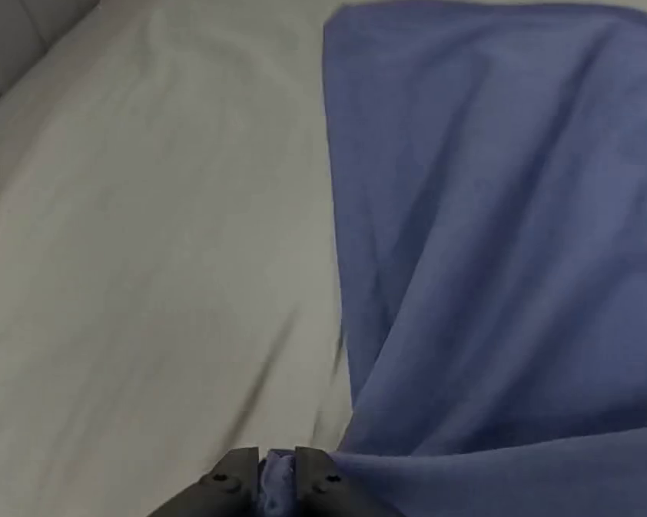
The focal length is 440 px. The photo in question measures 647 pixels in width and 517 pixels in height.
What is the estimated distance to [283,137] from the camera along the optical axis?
0.29m

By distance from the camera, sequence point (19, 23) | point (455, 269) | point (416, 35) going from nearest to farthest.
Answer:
1. point (455, 269)
2. point (416, 35)
3. point (19, 23)

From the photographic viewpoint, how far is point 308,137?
11.23 inches

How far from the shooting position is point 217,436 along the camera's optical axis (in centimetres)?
17.3

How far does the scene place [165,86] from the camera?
376 mm

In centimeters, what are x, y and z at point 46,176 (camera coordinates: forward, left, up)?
(32.7, 24.1, 7.4)

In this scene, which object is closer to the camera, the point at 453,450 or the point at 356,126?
the point at 453,450

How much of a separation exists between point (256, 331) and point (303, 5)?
1.287ft

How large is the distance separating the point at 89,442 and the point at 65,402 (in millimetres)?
30

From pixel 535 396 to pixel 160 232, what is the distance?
222mm

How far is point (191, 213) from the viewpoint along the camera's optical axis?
10.22 inches

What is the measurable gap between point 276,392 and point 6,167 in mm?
381

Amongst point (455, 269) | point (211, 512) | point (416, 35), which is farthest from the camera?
point (416, 35)

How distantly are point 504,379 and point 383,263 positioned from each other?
81 millimetres

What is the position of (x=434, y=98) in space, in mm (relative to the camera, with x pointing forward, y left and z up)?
(279, -77, 108)

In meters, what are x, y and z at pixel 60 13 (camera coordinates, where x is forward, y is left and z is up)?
(0.641, 0.486, 0.473)

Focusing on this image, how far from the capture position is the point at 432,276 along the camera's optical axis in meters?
0.20

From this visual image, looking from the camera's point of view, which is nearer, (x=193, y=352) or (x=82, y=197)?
(x=193, y=352)

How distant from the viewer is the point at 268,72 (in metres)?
0.35

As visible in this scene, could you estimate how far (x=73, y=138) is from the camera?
0.36 m

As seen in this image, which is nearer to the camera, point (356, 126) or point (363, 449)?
point (363, 449)

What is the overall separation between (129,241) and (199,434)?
137 millimetres

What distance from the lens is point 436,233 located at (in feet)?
0.69
